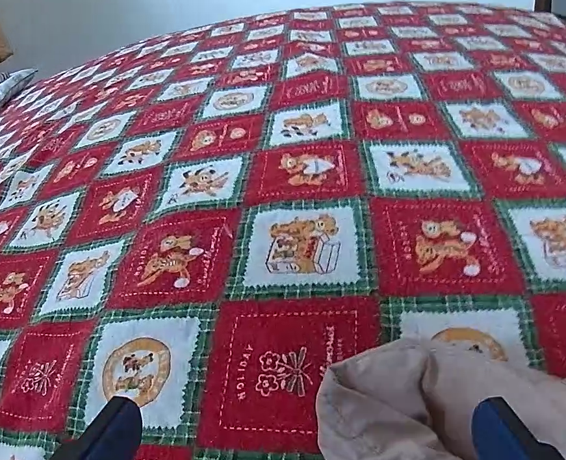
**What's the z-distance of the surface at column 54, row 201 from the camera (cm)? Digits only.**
41.2

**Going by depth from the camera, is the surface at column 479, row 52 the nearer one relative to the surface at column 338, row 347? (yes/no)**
No

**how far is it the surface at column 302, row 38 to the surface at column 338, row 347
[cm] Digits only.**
62.2

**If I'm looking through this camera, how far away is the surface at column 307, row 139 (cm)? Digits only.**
38.6

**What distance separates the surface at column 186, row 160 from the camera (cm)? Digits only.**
39.8

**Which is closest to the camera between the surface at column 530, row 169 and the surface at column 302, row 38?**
surface at column 530, row 169

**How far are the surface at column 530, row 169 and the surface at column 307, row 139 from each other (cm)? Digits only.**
21.2

